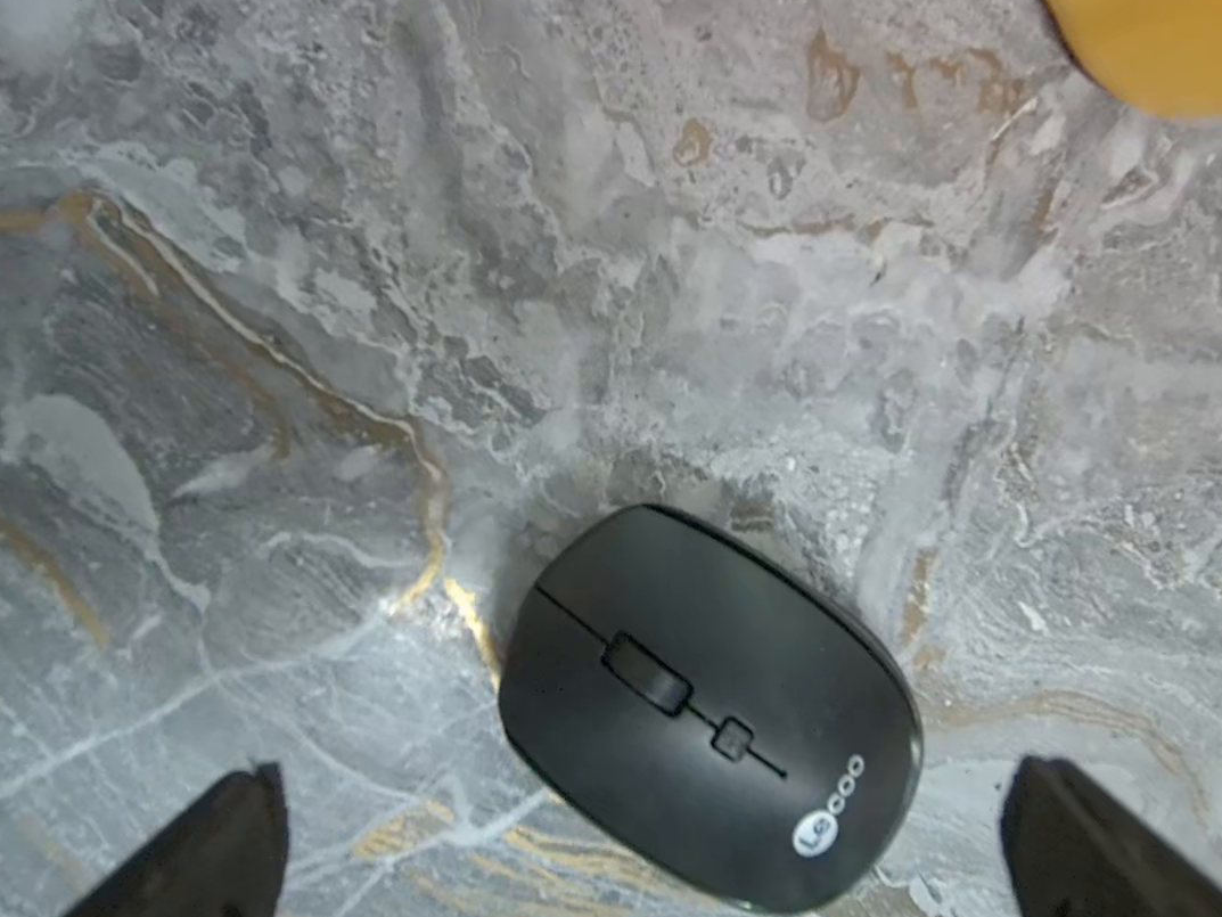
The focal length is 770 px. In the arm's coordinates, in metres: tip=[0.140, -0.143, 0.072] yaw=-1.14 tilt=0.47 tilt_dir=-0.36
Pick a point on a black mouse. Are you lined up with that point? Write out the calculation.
Black mouse: pixel (707, 713)
Going straight down, the gripper lands at: (556, 617)
Offset right in the image ≈ 0.025 m
Offset up in the image ≈ -0.017 m
Image right, in the arm's axes = (cos(yaw), sin(yaw)) = (cos(-1.14), sin(-1.14)) = (0.418, -0.909)
Image up, in the arm's axes = (-sin(yaw), cos(yaw)) = (0.909, 0.418)
Move = offset right · image right + offset up · image up = 0.025 · (0.418, -0.909) + (-0.017) · (0.909, 0.418) = (-0.005, -0.030) m
Goal = tip + move = (0.140, -0.143) + (-0.005, -0.030) = (0.135, -0.173) m
Distance to move = √((-0.005)² + (-0.030)²) = 0.030 m
Lined up (within 0.02 m)? 0.030 ≥ 0.02, so no
